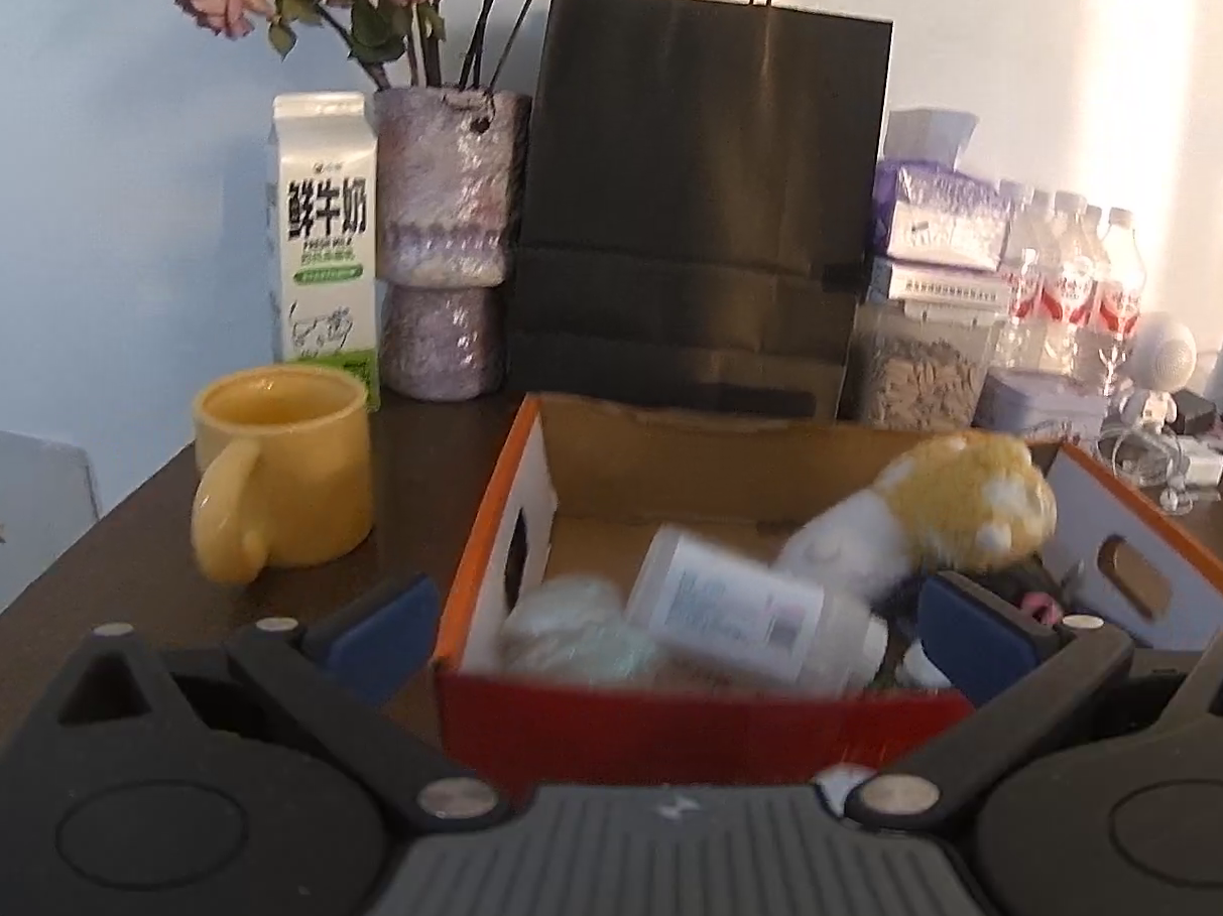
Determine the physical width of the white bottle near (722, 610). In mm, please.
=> roughly 40 mm
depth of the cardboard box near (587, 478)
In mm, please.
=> roughly 416 mm
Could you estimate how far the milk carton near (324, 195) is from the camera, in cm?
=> roughly 46.3 cm
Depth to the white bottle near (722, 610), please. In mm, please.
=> roughly 252 mm
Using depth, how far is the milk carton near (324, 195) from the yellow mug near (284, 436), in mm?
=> roughly 225 mm
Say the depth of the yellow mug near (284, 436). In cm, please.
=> roughly 31.2 cm
